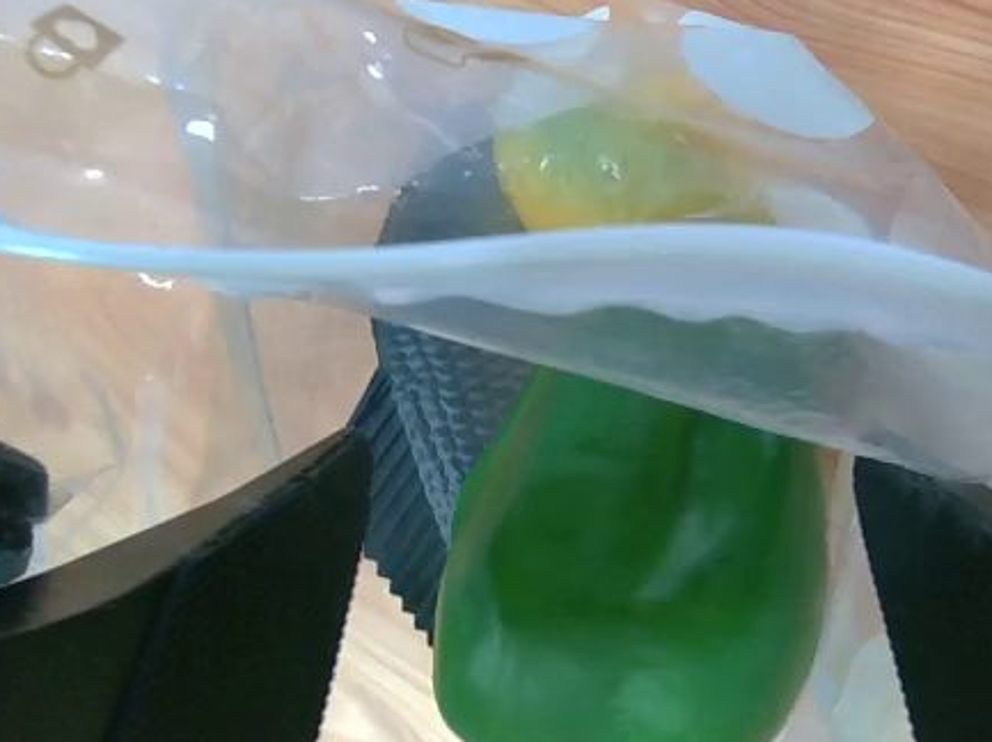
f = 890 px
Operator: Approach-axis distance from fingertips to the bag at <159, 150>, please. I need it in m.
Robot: Approximately 0.158 meters.
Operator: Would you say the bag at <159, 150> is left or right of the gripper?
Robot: left
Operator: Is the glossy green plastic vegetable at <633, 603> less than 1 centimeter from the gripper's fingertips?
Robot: No.
